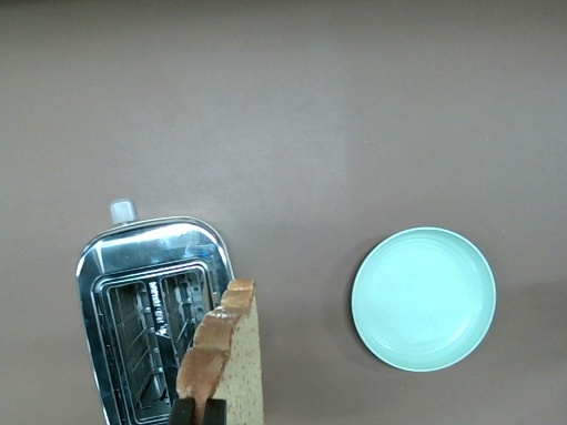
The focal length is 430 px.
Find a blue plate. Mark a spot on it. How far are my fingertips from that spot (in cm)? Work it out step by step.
Where the fingertips would meet: at (198, 423), depth ~ 16.4 cm
Blue plate: at (425, 284), depth ~ 59.6 cm
Ahead = object depth - fingertip depth = 59.6 - 16.4 = 43.2 cm
Right of the fingertips ~ 28.9 cm
Down from the fingertips ~ -2.9 cm
Total distance = sqrt(ahead**2 + right**2 + down**2) = sqrt(43.2**2 + 28.9**2 + (-2.9)**2) = 52.1 cm
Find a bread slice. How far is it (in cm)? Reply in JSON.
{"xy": [220, 367], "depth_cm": 16.0}
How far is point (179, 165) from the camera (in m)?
0.587
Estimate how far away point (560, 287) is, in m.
0.604
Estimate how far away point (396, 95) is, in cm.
58.2
